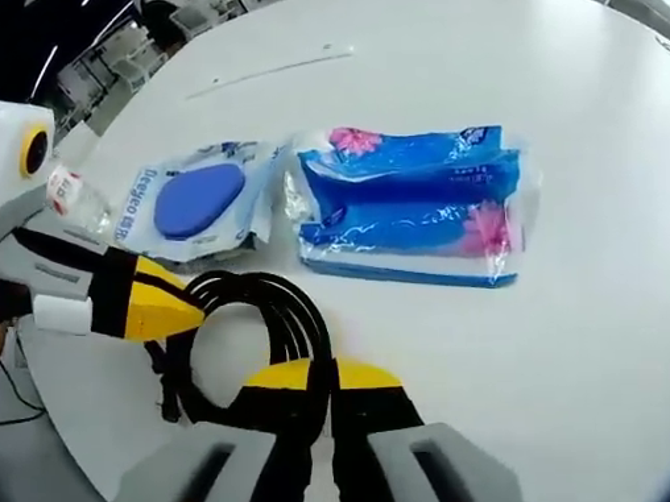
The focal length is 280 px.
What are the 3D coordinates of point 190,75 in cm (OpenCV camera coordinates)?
(-30.9, -37.8, 45.3)

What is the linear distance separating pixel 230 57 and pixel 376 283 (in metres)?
0.529

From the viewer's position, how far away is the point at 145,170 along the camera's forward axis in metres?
0.257

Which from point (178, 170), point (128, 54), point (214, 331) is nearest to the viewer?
point (214, 331)

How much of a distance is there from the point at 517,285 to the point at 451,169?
0.073 meters

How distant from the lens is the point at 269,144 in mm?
218

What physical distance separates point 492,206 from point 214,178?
215 mm

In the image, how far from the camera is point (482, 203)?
135 millimetres

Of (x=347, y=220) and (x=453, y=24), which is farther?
(x=453, y=24)

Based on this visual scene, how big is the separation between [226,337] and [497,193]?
182 millimetres

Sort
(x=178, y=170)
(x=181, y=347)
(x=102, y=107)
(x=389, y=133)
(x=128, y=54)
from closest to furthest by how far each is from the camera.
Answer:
(x=181, y=347)
(x=389, y=133)
(x=178, y=170)
(x=128, y=54)
(x=102, y=107)

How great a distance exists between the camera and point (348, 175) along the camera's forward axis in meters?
0.154

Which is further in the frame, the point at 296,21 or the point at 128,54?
the point at 128,54

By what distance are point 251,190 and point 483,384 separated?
0.198 m

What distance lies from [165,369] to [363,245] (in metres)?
0.140

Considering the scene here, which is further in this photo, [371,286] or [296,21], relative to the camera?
[296,21]

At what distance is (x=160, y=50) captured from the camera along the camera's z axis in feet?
6.960

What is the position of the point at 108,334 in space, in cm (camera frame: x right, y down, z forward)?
(-10.6, 4.2, 9.6)

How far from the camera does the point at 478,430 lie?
0.336 feet

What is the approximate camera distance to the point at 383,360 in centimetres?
13.4

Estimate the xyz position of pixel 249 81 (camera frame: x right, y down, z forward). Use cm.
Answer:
(-11.7, -23.9, 32.5)

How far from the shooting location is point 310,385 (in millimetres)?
82

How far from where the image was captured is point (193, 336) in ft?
0.513
